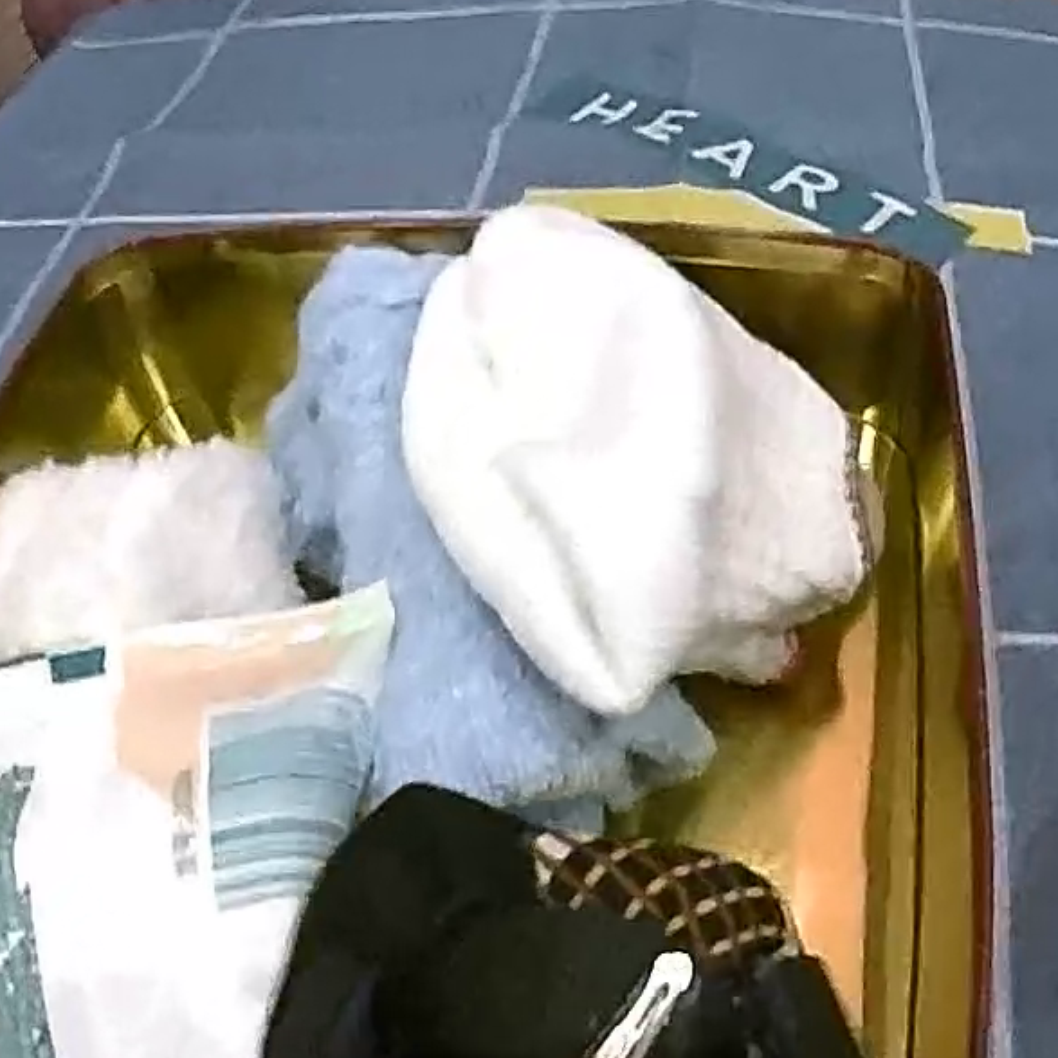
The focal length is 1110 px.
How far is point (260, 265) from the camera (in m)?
0.209
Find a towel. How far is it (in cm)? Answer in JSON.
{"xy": [631, 476], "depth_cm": 13.9}
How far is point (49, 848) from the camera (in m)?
0.139
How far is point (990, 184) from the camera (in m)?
0.268
